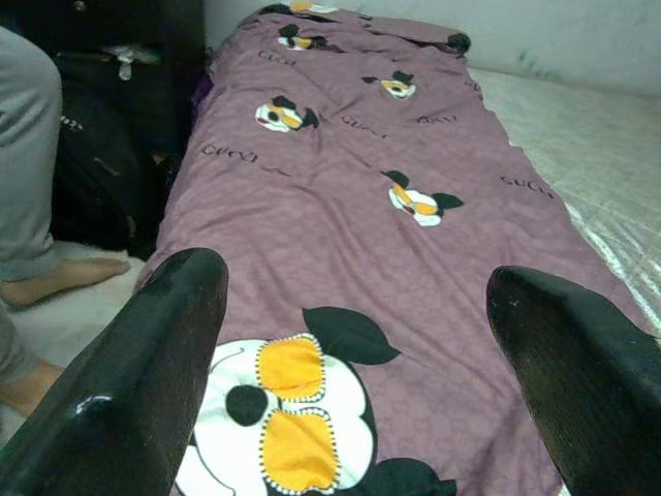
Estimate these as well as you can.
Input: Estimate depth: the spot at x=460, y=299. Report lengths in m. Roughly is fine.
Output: 0.50 m.
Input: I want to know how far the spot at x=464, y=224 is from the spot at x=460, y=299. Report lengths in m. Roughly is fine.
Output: 0.16 m.
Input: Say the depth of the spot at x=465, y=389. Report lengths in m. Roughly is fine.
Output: 0.41 m.
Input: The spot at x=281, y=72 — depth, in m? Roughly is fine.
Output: 0.91 m.
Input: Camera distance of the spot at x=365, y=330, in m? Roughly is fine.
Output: 0.45 m.
